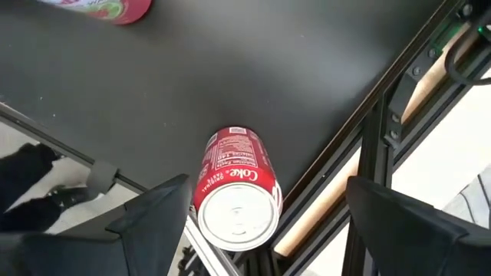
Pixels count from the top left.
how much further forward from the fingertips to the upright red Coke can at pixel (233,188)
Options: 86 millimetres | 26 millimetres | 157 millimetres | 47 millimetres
47 millimetres
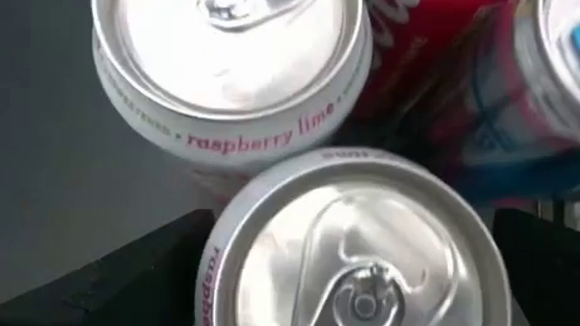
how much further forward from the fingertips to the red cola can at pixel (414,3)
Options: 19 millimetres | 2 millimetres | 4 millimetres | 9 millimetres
19 millimetres
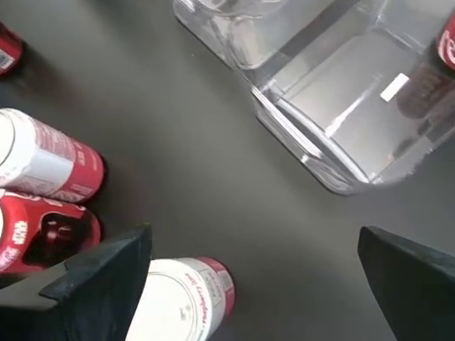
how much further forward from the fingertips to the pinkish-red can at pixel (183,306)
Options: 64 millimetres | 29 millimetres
64 millimetres
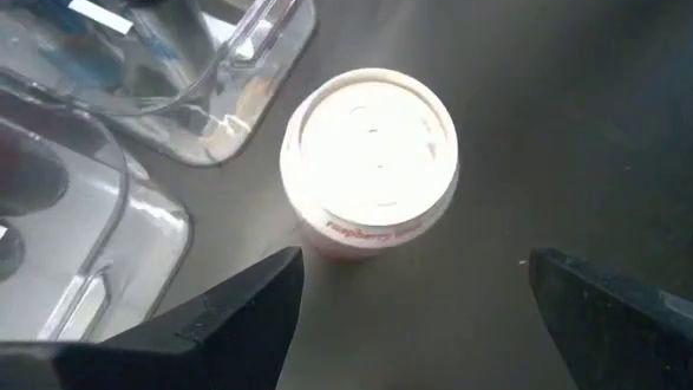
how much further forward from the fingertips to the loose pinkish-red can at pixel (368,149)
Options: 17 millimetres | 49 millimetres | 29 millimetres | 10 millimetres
29 millimetres
